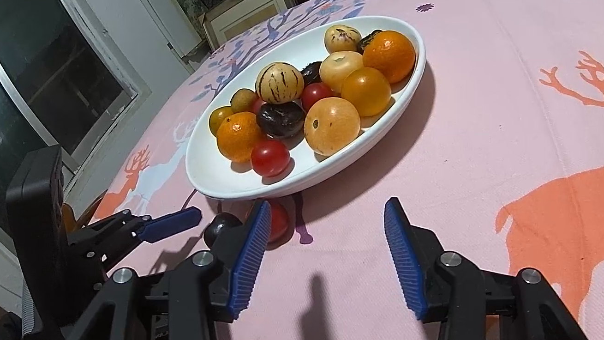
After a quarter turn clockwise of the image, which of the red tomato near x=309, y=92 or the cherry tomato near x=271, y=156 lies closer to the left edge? the cherry tomato
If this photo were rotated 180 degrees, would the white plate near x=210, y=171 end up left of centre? no
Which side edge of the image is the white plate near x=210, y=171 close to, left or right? left
